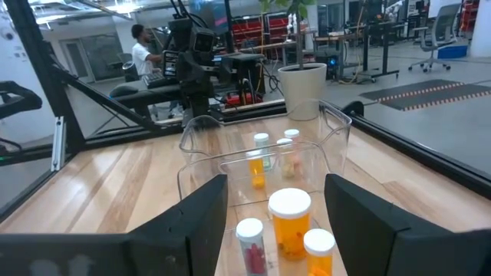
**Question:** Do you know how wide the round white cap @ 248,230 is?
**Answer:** ~0.027 metres

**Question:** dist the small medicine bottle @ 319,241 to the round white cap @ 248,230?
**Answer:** ~0.069 metres

